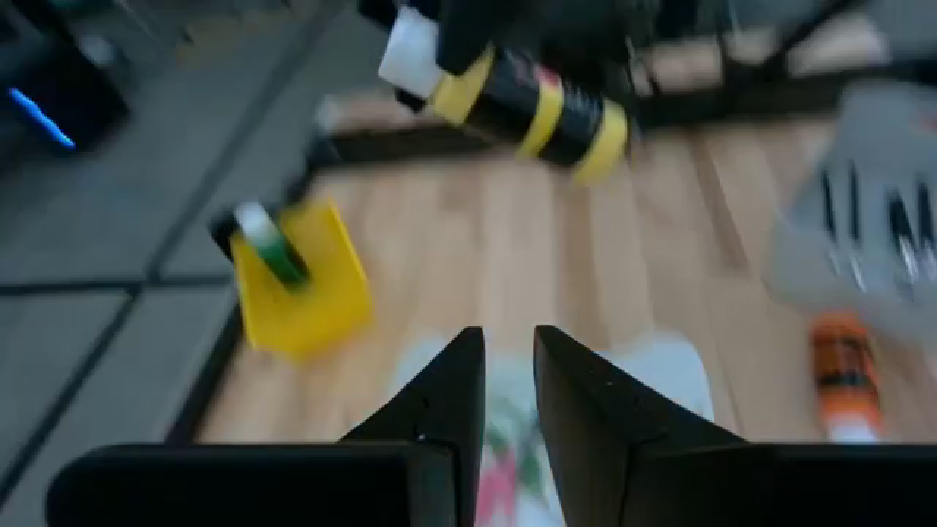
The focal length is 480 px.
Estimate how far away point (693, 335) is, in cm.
38.4
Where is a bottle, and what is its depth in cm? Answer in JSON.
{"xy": [508, 100], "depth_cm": 18.2}
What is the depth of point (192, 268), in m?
1.954
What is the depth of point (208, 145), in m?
2.614
